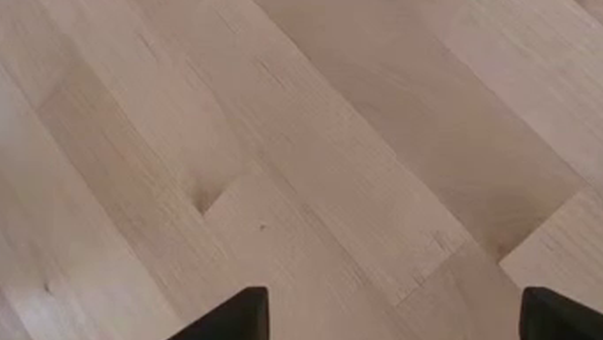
Input: For the spot at 547,115 and the spot at 294,160, whose distance to the camera is larger?
Output: The spot at 294,160.
Input: From the camera's viewpoint, is the spot at 269,46 closer in than the spot at 61,91?
Output: Yes.
Input: Is it the case that the spot at 94,254 lies farther from the camera than the spot at 600,160?
Output: Yes.
Input: In three-dimensional space, how far apart are the spot at 61,91 and the spot at 547,115?
Output: About 10.6 inches.
